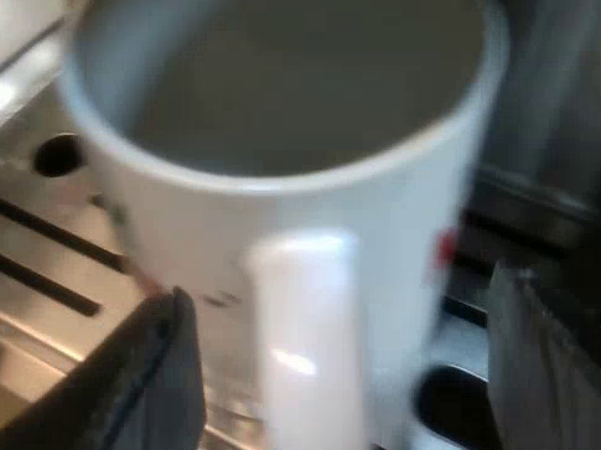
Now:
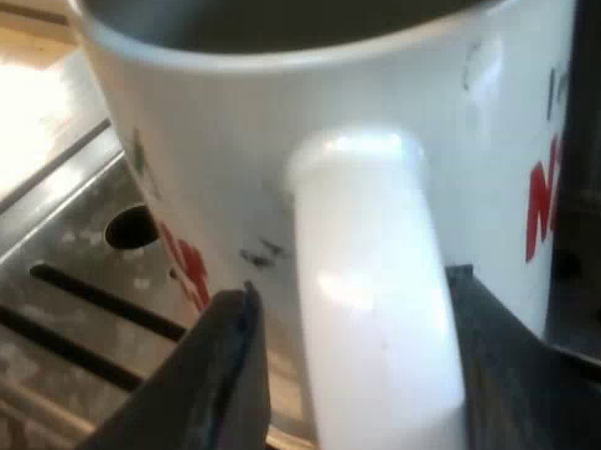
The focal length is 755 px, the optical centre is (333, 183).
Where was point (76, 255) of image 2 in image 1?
[5, 180]
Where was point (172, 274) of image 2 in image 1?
[95, 203]
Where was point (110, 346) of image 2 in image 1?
[40, 262]
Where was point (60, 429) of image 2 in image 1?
out of view
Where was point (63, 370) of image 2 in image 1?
out of view
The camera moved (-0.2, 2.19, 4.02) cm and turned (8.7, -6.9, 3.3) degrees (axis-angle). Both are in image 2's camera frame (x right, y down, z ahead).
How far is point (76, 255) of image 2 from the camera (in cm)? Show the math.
Match in image 1: (5, 180)
Lens distortion: small
With the camera's turn undone = (5, 180) rotated by (-8.7, 6.9, -3.3) degrees = (109, 309)
Parallax in y = 309 − 255 = 54 px
Pixels from centre = 309 − 183 = 126 px
Depth = (focal length × move down − pixels from centre × move ahead) / parallax = (755 × 2.19 − 126 × 4.02) / 54 = (1653.45 − 506.52) / 54 = 1146.93 / 54 = 21.2 cm
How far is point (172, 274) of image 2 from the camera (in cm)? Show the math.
Match in image 1: (95, 203)
Lens distortion: small
With the camera's turn undone = (95, 203) rotated by (-8.7, 6.9, -3.3) degrees = (194, 328)
Parallax in y = 328 − 274 = 54 px
Pixels from centre = 328 − 183 = 145 px
Depth = (focal length × move down − pixels from centre × move ahead) / parallax = (755 × 2.19 − 145 × 4.02) / 54 = (1653.45 − 582.9) / 54 = 1070.55 / 54 = 19.8 cm
